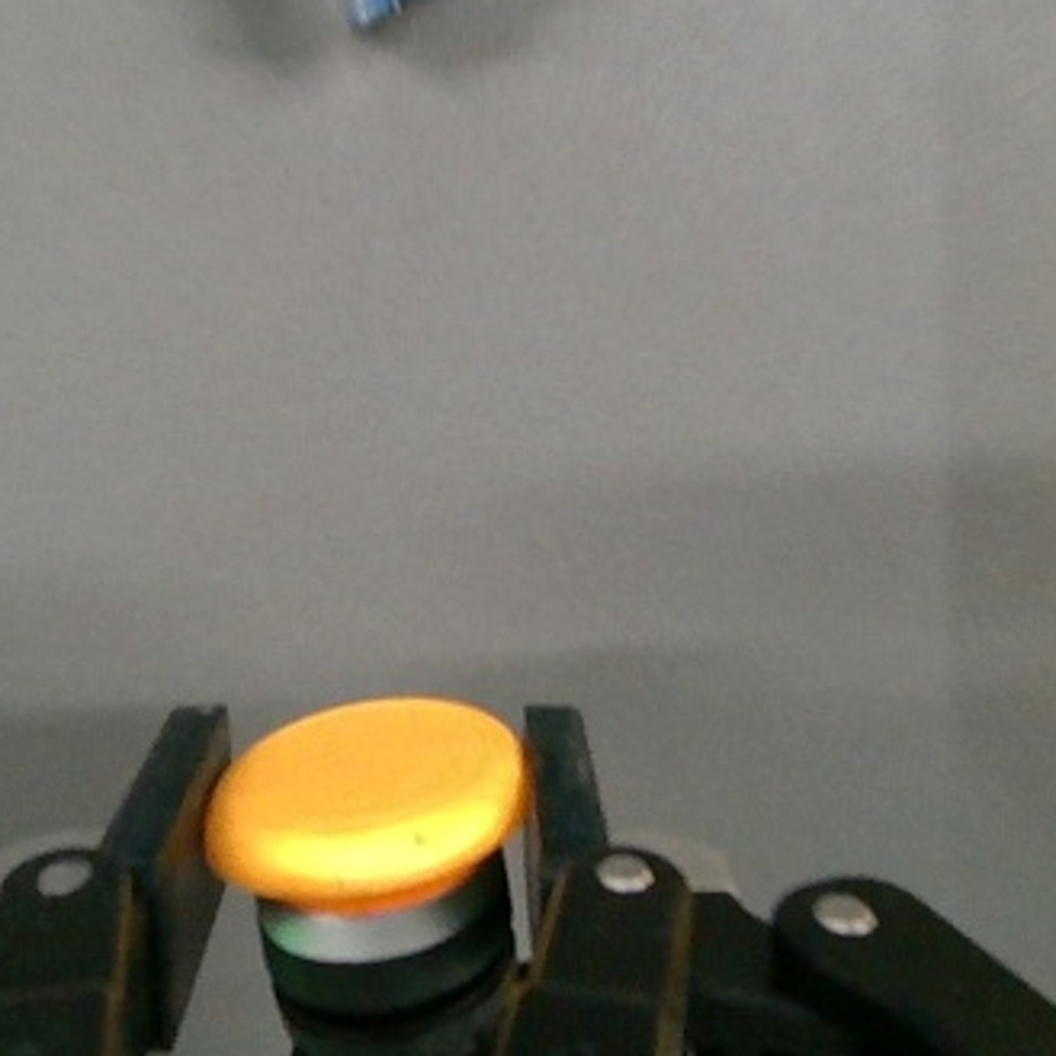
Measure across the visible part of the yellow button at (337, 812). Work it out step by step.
Real size ≈ 3.6 cm
Endpoints: (208, 834), (528, 781)
Apparent size = √((528 - 208)² + (834 - 781)²) = 324 px
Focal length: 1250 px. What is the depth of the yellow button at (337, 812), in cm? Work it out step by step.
Depth = focal length · real size / apparent size = 1250 · 3.6 / 324 = 13.9 cm
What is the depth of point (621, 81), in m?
0.23
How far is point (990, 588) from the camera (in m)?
0.24
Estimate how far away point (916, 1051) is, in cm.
9.2
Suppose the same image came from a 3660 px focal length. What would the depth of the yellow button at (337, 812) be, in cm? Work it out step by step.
Depth = focal length · real size / apparent size = 3660 · 3.6 / 324 = 40.7 cm
